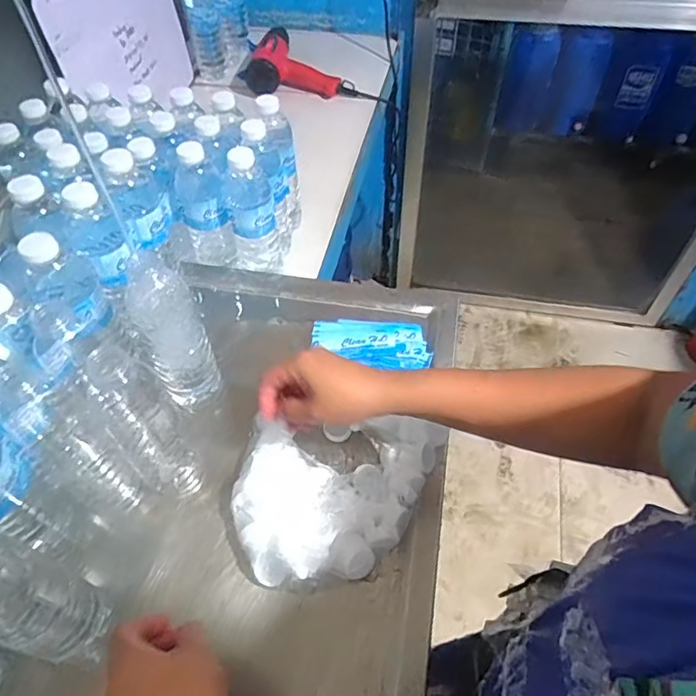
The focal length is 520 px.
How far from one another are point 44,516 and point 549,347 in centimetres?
154.4

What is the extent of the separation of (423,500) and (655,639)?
0.995 ft

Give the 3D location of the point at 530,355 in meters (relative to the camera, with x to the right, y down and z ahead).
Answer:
(0.592, 0.025, 1.697)

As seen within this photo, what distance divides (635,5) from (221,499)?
4.018ft

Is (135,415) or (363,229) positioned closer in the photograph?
(135,415)

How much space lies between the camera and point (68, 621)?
417 millimetres

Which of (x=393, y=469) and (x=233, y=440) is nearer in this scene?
(x=393, y=469)

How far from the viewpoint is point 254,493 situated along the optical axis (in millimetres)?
516

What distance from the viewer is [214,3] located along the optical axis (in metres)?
1.05

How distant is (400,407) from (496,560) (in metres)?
1.06

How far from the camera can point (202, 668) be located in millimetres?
337

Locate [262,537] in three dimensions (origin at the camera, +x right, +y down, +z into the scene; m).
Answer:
(-0.080, 0.177, 0.489)

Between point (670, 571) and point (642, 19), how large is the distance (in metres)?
1.23

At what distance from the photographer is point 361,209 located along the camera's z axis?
1600 mm

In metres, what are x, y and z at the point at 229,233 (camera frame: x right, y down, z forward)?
(-0.161, -0.156, 0.714)

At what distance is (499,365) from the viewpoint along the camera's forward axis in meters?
1.67

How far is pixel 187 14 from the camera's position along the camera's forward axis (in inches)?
40.96

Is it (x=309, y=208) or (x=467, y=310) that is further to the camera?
(x=467, y=310)

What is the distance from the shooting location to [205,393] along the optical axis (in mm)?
608

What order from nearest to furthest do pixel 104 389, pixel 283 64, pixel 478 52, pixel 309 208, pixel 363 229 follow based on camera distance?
pixel 104 389 < pixel 283 64 < pixel 309 208 < pixel 363 229 < pixel 478 52

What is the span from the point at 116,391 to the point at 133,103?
1.385ft

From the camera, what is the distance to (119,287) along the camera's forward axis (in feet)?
1.85

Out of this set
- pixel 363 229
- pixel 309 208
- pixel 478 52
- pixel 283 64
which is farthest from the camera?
pixel 478 52
